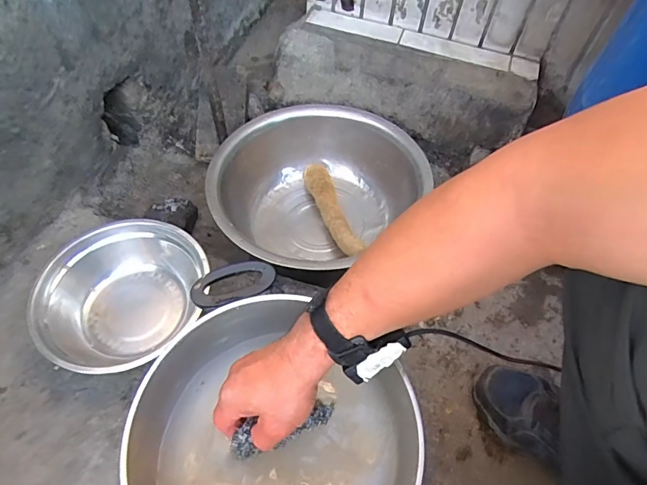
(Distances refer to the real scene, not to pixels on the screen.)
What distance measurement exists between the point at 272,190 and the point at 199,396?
0.561m

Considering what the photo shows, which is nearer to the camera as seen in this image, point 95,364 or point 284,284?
point 95,364

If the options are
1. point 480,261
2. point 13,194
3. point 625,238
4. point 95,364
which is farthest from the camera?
point 13,194

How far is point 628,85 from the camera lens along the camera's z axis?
53.0cm

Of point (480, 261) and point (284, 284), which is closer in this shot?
point (480, 261)

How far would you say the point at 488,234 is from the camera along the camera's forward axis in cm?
28.7

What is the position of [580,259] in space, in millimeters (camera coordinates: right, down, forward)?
(155, 10, 265)

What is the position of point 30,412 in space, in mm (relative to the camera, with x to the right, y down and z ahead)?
(-411, 238, 615)

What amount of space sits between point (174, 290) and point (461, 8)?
0.808 meters

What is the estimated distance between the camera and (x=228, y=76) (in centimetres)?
105.7

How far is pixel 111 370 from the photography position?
0.577 m

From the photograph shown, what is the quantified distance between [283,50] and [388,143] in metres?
0.312

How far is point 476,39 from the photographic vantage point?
3.178ft

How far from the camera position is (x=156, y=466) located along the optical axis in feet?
1.561

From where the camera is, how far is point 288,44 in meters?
0.945

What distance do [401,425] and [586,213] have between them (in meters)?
0.372

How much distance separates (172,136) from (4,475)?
29.12 inches

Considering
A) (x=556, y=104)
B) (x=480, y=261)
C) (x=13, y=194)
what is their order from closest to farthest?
(x=480, y=261) < (x=13, y=194) < (x=556, y=104)

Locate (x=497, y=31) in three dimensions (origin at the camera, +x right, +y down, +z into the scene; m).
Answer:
(0.374, -0.453, 0.942)

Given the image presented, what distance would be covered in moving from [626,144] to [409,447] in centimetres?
41.1

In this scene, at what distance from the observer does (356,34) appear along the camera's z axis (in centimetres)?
98.2

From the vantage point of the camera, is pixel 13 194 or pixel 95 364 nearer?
pixel 95 364

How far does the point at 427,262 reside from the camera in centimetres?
30.9
